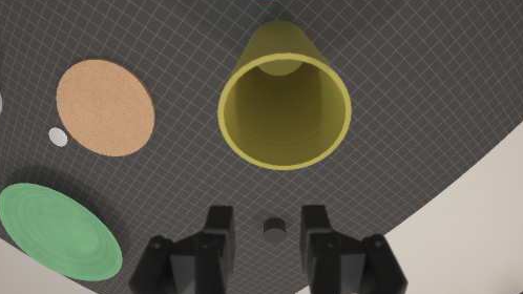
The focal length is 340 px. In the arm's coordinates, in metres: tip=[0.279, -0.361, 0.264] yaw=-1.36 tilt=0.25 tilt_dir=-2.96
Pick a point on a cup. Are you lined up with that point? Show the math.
Cup: at (284, 101)
Going straight down, the gripper lands at: (267, 59)
Gap right in the picture ≈ 0.013 m
Gap up in the picture ≈ -0.018 m
Picture right, in the arm's axes = (cos(yaw), sin(yaw)) = (cos(-1.36), sin(-1.36)) = (0.209, -0.978)
Picture up, in the arm's axes = (-sin(yaw), cos(yaw)) = (0.978, 0.209)
Move = gap right × picture right + gap up × picture up = 0.013 × (0.209, -0.978) + (-0.018) × (0.978, 0.209) = (-0.015, -0.016) m
Goal = tip + move = (0.279, -0.361) + (-0.015, -0.016) = (0.264, -0.377) m
Length of the move = √((-0.015)² + (-0.016)²) = 0.022 m
Lined up (within 0.02 m)? 0.022 ≥ 0.02, so no
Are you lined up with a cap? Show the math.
Cap: at (274, 230)
Going straight down, the gripper lands at: (267, 59)
Gap right in the picture ≈ 0.006 m
Gap up in the picture ≈ -0.187 m
Picture right, in the arm's axes = (cos(yaw), sin(yaw)) = (cos(-1.36), sin(-1.36)) = (0.209, -0.978)
Picture up, in the arm's axes = (-sin(yaw), cos(yaw)) = (0.978, 0.209)
Move = gap right × picture right + gap up × picture up = 0.006 × (0.209, -0.978) + (-0.187) × (0.978, 0.209) = (-0.182, -0.045) m
Goal = tip + move = (0.279, -0.361) + (-0.182, -0.045) = (0.097, -0.406) m
Length of the move = √((-0.182)² + (-0.045)²) = 0.187 m
Lined up (within 0.02 m)? 0.187 ≥ 0.02, so no
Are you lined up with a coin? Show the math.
Coin: at (58, 137)
Going straight down, the gripper lands at: (267, 59)
Gap right in the picture ≈ -0.221 m
Gap up in the picture ≈ -0.072 m
Picture right, in the arm's axes = (cos(yaw), sin(yaw)) = (cos(-1.36), sin(-1.36)) = (0.209, -0.978)
Picture up, in the arm's axes = (-sin(yaw), cos(yaw)) = (0.978, 0.209)
Move = gap right × picture right + gap up × picture up = -0.221 × (0.209, -0.978) + (-0.072) × (0.978, 0.209) = (-0.117, 0.201) m
Goal = tip + move = (0.279, -0.361) + (-0.117, 0.201) = (0.162, -0.160) m
Length of the move = √((-0.117)² + 0.201²) = 0.233 m
Lined up (within 0.02 m)? 0.233 ≥ 0.02, so no
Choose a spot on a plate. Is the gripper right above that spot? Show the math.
Plate: at (59, 232)
Going straight down, the gripper lands at: (267, 59)
Gap right in the picture ≈ -0.287 m
Gap up in the picture ≈ -0.225 m
Picture right, in the arm's axes = (cos(yaw), sin(yaw)) = (cos(-1.36), sin(-1.36)) = (0.209, -0.978)
Picture up, in the arm's axes = (-sin(yaw), cos(yaw)) = (0.978, 0.209)
Move = gap right × picture right + gap up × picture up = -0.287 × (0.209, -0.978) + (-0.225) × (0.978, 0.209) = (-0.280, 0.234) m
Goal = tip + move = (0.279, -0.361) + (-0.280, 0.234) = (-0.001, -0.127) m
Length of the move = √((-0.280)² + 0.234²) = 0.365 m
Lined up (within 0.02 m)? 0.365 ≥ 0.02, so no
